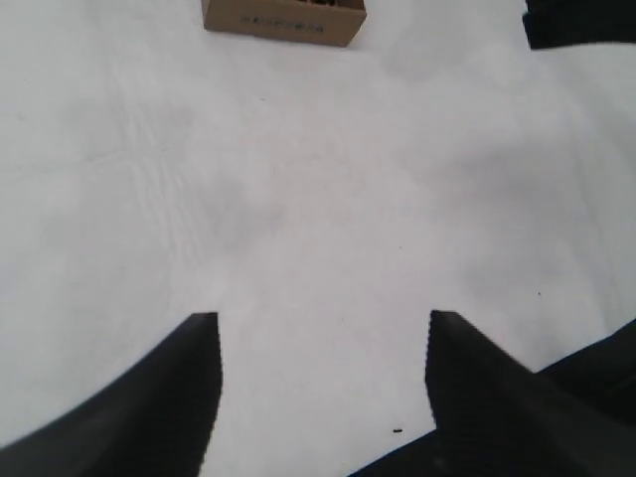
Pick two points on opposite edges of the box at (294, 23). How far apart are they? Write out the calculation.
True size ≈ 14.7 cm
Endpoints: (204, 23), (362, 23)
Size in pixels = 362 - 204 = 158 px
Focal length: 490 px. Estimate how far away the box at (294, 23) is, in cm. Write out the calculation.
Distance from the camera = focal length · true size / size in pixels = 490 · 14.7 / 158 = 45.6 cm
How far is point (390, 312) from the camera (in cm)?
44.3
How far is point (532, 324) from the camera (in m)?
0.493
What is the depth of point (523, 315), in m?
0.493
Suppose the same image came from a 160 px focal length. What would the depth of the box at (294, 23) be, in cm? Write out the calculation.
Distance from the camera = focal length · true size / size in pixels = 160 · 14.7 / 158 = 14.9 cm
